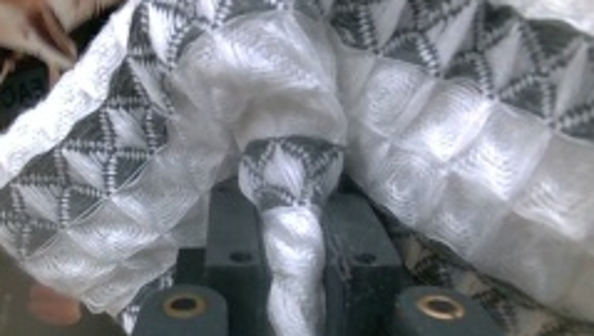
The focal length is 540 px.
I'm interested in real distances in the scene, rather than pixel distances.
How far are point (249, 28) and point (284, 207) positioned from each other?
28 millimetres

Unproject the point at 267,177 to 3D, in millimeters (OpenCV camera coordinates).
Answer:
(-5, 2, 89)

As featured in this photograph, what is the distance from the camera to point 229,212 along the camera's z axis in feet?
0.288

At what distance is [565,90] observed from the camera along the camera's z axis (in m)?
0.080

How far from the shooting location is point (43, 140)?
8.8 centimetres

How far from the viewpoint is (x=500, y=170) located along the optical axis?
85 millimetres

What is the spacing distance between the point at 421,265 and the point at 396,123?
0.083 ft

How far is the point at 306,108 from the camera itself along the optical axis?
0.280ft

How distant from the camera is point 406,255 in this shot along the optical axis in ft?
0.315

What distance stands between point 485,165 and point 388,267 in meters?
0.023

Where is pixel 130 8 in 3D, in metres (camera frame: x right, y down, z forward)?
(-0.026, -0.025, 0.083)

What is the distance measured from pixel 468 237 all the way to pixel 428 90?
0.95 inches

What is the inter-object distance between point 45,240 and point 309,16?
0.196ft

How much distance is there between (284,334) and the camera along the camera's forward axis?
0.080m

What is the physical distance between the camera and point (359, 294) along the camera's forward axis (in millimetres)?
75

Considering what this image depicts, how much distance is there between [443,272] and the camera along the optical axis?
0.309ft

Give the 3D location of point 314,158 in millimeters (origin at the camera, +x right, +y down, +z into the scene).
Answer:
(3, -2, 89)
